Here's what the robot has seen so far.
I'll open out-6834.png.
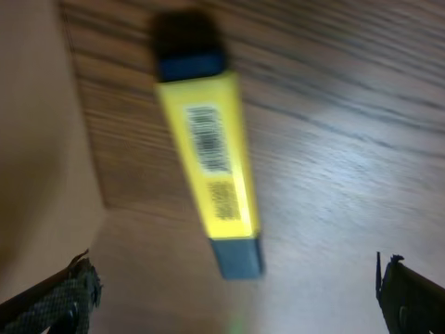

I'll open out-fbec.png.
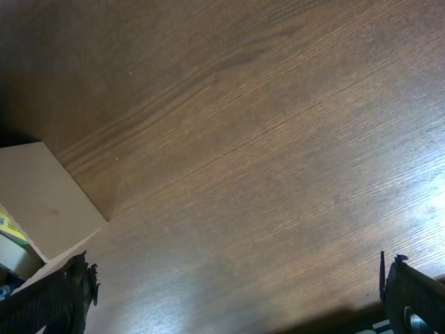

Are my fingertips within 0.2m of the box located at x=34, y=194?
No
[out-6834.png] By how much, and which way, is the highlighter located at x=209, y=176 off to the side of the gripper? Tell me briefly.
0.01m to the left, approximately.
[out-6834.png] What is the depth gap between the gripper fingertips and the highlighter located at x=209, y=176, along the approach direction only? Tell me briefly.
It's 0.03m.
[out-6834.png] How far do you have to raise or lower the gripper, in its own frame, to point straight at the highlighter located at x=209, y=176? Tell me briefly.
Roughly 0.02m up.
